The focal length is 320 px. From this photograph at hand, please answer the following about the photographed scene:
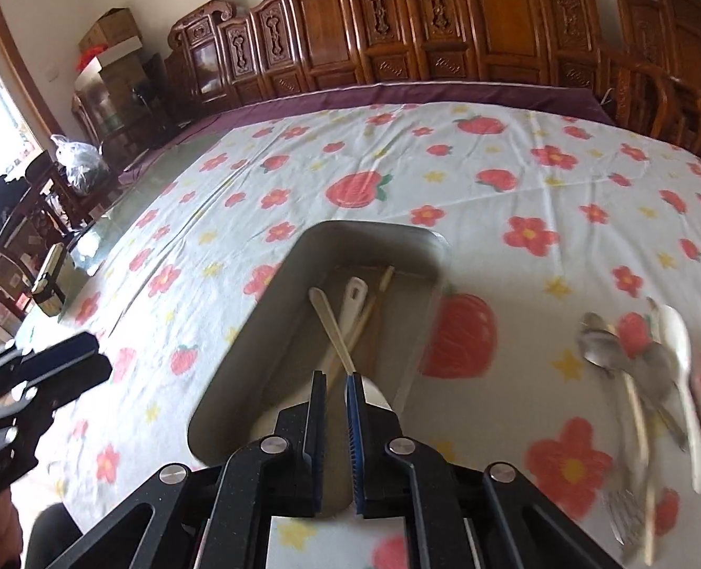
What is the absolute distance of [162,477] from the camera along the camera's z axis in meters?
0.06

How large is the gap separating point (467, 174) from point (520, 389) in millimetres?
263

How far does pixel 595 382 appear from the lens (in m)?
0.17

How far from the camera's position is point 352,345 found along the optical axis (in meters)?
0.24

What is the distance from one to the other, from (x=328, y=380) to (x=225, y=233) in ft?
0.87

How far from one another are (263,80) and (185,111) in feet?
2.03

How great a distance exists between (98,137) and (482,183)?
1930 millimetres

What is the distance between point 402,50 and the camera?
95.8cm

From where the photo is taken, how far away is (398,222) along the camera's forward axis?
1.070 feet

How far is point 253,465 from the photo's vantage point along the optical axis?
6.6cm

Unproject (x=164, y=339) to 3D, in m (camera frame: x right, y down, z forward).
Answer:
(-0.198, 0.057, 0.301)

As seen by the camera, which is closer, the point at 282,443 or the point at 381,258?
the point at 282,443

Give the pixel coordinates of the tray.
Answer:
(231, 369)

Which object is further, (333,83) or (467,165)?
(333,83)

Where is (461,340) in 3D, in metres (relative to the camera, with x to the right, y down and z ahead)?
(0.082, 0.041, 0.227)

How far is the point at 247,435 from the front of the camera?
211 millimetres

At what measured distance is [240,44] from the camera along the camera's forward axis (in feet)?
3.80

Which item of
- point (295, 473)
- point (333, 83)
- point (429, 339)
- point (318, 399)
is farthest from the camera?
point (333, 83)
